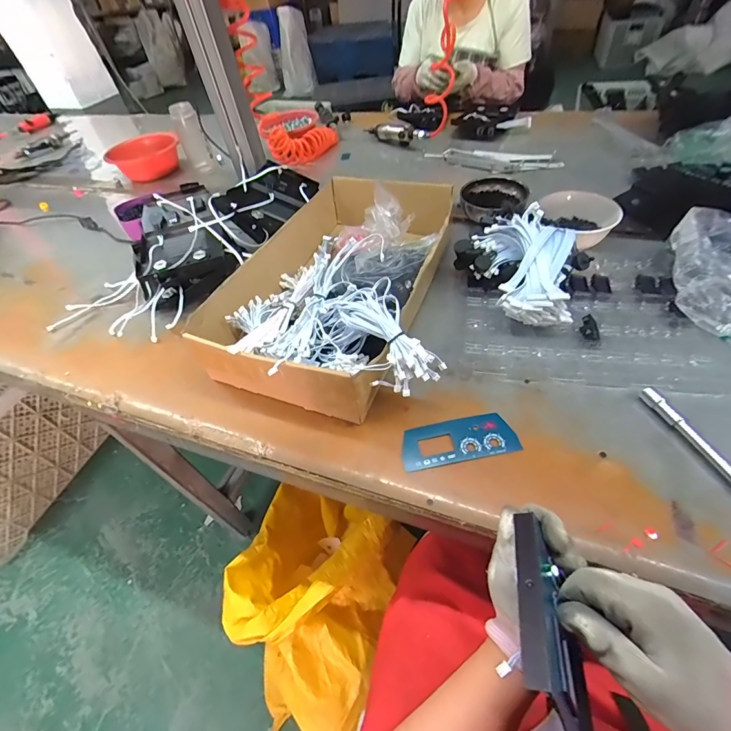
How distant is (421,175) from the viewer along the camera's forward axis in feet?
3.72

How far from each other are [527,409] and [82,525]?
149.0cm

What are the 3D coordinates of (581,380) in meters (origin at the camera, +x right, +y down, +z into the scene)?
(0.291, 0.020, 0.512)

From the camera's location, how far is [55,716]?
0.98m

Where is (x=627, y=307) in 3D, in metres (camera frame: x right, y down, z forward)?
(0.401, -0.088, 0.581)

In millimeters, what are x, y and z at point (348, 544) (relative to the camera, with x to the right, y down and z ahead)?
(-31, 326, 693)

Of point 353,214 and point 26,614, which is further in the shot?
point 26,614

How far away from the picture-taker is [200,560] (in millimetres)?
1169

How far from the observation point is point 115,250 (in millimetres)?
908

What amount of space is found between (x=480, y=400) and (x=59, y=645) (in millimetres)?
1381

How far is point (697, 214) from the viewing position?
1.777 ft

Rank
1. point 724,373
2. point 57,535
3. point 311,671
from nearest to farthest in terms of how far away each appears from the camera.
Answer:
point 724,373 → point 311,671 → point 57,535

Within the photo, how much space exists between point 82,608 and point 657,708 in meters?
1.45

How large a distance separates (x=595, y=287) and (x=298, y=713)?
0.93 metres

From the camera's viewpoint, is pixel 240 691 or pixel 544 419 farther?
pixel 240 691

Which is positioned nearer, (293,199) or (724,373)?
(724,373)

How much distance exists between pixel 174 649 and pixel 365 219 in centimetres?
122.4

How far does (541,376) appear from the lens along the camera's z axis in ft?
1.72

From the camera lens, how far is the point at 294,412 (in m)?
0.55

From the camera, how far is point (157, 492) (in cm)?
131.9

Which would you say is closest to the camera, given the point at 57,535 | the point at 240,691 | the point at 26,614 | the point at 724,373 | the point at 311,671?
the point at 724,373

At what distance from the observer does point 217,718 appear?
93.3 centimetres

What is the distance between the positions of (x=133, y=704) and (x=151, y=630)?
0.16 m
